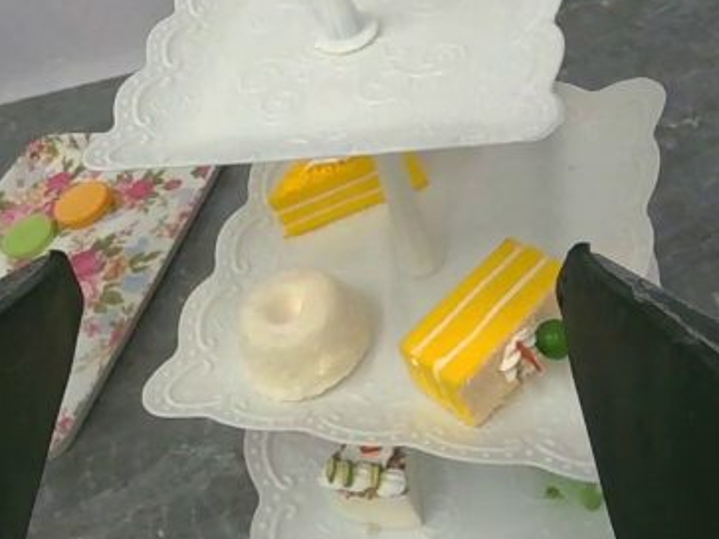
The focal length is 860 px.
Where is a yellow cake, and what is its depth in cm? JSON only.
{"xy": [468, 349], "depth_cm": 30.4}
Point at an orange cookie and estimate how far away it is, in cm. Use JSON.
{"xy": [82, 203], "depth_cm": 69.0}
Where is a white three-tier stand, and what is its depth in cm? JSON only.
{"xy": [357, 38], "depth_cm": 29.4}
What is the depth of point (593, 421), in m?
0.134
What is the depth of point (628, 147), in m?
0.366
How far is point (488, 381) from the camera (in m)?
0.301
